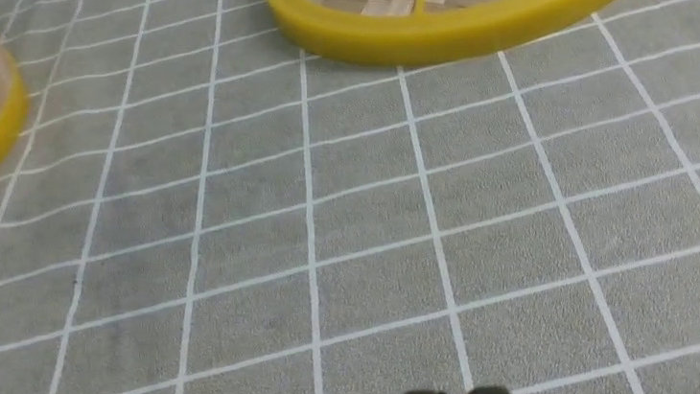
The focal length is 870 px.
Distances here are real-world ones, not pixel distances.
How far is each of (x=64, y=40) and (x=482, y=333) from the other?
37.7 cm

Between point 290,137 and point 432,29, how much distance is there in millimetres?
86

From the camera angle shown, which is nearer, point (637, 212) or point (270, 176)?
point (637, 212)

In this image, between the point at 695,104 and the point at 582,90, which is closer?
the point at 695,104

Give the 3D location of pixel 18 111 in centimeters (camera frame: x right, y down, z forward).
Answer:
(-17.8, -4.6, 48.8)

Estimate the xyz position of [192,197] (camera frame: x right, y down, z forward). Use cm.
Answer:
(-7.0, 0.1, 39.4)

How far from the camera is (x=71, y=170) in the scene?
0.437 m

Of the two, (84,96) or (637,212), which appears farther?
(84,96)

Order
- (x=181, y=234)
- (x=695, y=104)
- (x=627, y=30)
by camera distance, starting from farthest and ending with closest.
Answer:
(x=627, y=30) → (x=181, y=234) → (x=695, y=104)

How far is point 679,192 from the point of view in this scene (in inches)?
12.23

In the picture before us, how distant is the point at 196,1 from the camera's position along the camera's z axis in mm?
556

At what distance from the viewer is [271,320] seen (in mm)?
320

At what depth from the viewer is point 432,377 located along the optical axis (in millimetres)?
278

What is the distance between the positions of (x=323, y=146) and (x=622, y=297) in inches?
6.46

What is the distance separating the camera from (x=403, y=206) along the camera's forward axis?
0.348 metres

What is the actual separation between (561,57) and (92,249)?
0.227m

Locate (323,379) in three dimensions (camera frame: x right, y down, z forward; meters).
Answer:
(-0.009, 0.061, 0.290)

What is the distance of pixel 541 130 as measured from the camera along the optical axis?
362mm

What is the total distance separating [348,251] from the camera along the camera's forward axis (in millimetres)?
336

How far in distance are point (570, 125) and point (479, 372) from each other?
13.1 cm

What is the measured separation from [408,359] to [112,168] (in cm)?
20.7

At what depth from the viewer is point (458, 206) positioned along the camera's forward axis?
33.9cm

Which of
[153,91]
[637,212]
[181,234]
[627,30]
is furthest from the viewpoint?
[153,91]
